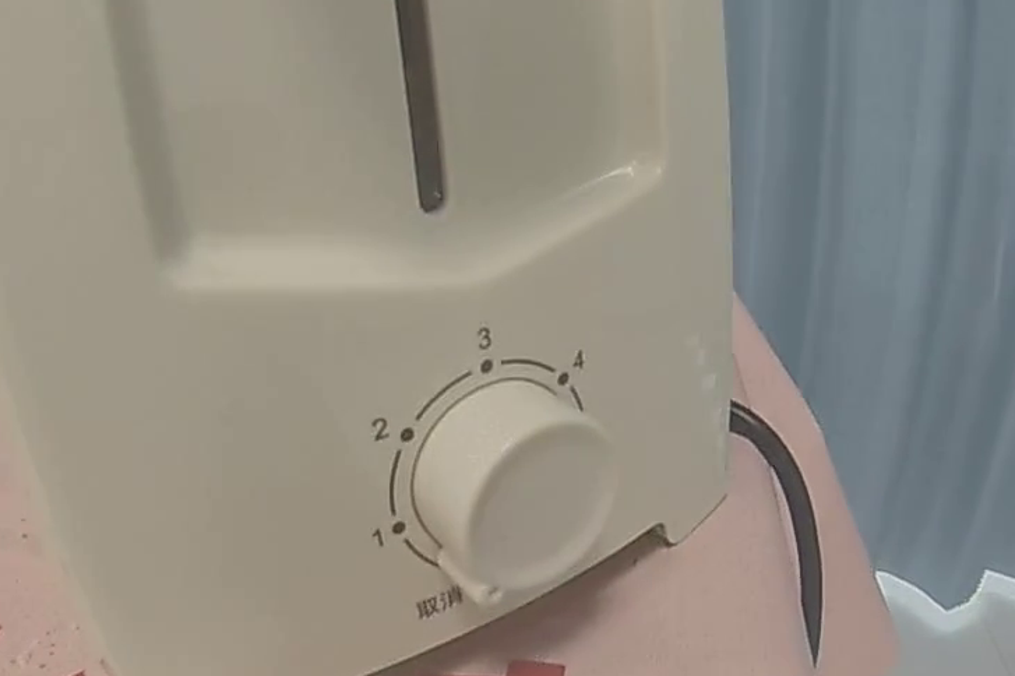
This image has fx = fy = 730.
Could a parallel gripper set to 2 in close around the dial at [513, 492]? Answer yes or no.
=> yes
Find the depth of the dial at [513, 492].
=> 0.100 m
